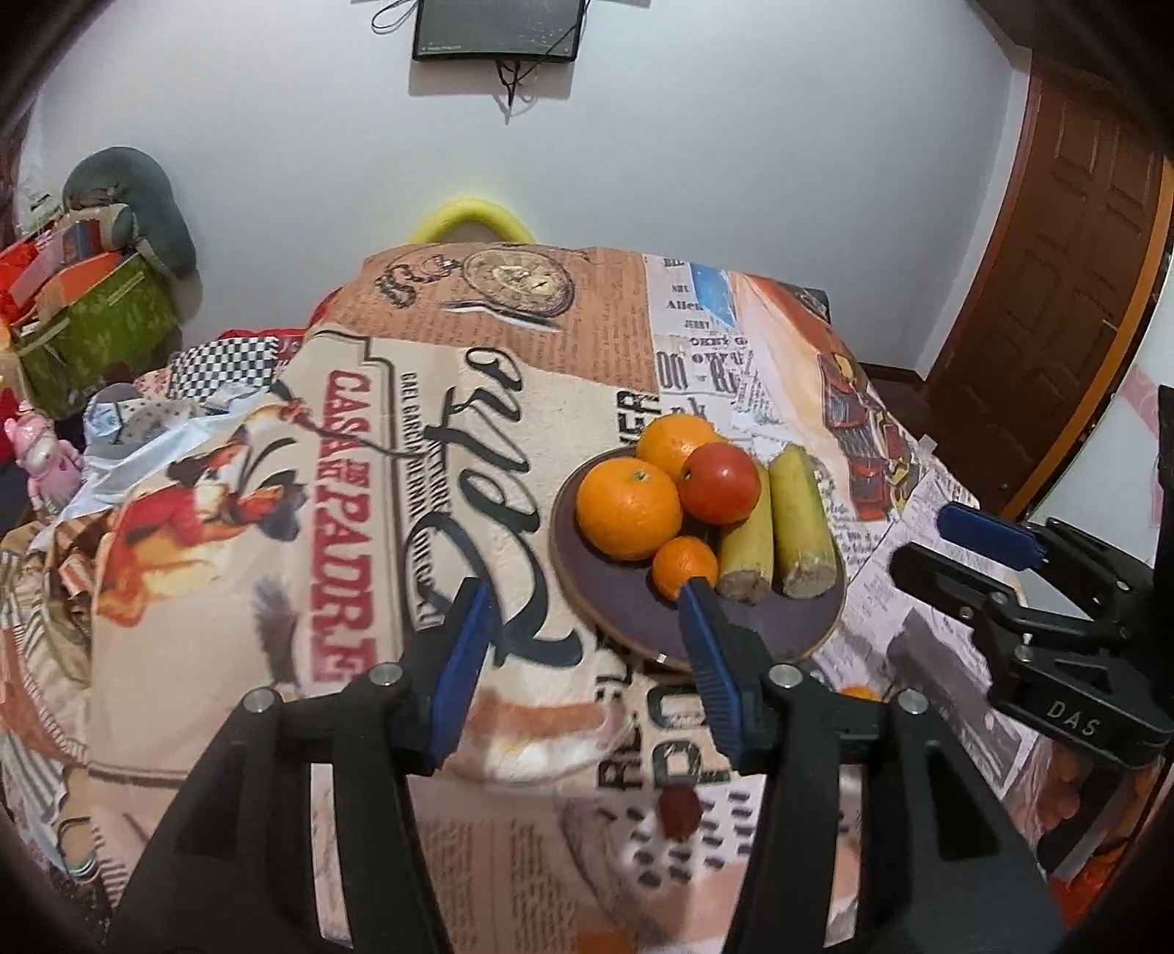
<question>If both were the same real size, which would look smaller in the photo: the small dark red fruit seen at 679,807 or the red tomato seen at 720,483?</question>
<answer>the red tomato</answer>
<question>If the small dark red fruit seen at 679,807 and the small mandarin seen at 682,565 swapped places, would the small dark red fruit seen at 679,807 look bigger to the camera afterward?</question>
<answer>no</answer>
